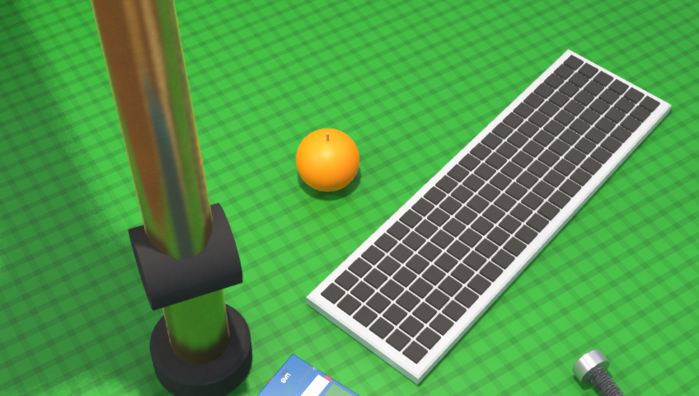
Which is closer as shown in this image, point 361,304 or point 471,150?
point 361,304

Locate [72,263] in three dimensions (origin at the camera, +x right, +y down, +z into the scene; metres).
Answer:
(-0.261, 0.062, 1.040)

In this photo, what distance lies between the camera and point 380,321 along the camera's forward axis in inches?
38.71

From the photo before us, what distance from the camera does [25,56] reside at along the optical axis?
47.86 inches

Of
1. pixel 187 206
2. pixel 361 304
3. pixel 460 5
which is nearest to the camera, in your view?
pixel 187 206

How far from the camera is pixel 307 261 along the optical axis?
1.045 meters

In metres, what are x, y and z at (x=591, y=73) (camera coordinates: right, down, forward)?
(0.260, -0.134, 1.186)

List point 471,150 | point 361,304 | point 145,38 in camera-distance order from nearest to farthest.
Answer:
point 145,38, point 361,304, point 471,150

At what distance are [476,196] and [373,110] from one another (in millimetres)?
165

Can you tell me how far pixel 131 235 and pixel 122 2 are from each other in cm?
21.9

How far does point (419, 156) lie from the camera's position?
1.130 meters

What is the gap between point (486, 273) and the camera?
1.018 metres

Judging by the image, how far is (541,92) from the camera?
1.166 metres

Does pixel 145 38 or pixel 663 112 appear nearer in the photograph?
pixel 145 38

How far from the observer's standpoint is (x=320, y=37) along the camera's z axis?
1.241 metres

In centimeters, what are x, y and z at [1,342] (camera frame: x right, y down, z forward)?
(-31.1, 12.9, 98.4)

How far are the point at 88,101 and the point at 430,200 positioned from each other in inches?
15.19

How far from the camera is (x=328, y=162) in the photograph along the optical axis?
105.7cm

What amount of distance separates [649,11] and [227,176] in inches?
21.10

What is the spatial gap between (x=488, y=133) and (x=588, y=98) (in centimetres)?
12.0

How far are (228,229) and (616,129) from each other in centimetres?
48.3

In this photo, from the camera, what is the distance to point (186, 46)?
48.38 inches
